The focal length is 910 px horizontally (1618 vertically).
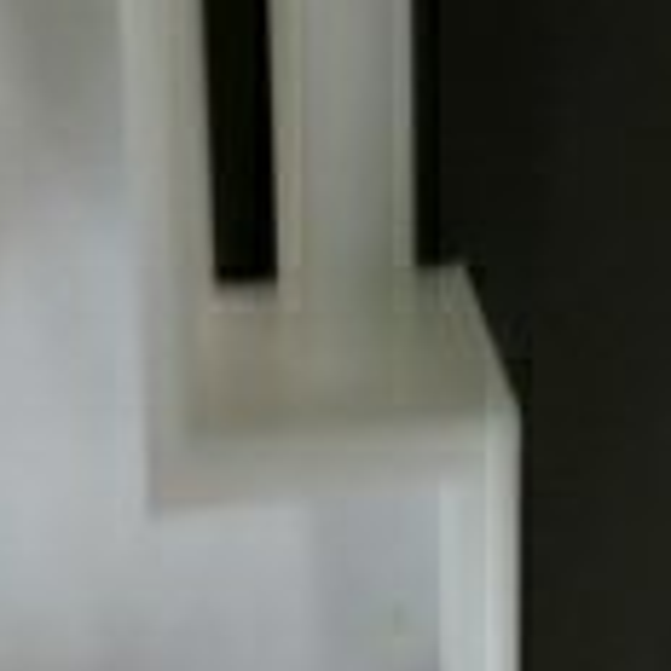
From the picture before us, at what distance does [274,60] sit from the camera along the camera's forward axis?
96 millimetres

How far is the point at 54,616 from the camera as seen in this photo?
4.56 inches

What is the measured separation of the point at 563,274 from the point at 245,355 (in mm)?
41

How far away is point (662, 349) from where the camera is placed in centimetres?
11.5

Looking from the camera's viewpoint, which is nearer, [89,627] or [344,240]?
[344,240]

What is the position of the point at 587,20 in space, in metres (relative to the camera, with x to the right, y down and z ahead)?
(0.030, -0.021, 0.108)

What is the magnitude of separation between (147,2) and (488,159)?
0.046 meters

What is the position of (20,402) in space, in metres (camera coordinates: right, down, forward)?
(-0.038, 0.004, 0.111)

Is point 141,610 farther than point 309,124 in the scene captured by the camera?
Yes

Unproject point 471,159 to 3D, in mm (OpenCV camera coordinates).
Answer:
(16, -12, 110)

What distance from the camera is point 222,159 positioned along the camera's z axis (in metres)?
0.107

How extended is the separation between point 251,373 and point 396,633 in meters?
0.035

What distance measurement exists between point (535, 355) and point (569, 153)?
1.5cm

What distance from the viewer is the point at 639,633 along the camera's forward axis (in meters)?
0.122

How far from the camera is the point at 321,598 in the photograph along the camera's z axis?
117 millimetres

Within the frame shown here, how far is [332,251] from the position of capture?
0.094 meters

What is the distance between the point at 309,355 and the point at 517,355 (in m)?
0.031

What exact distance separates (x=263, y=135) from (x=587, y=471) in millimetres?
48

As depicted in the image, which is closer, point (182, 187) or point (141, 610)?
point (182, 187)

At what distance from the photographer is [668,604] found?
0.121 metres

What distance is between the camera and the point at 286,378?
0.093 meters
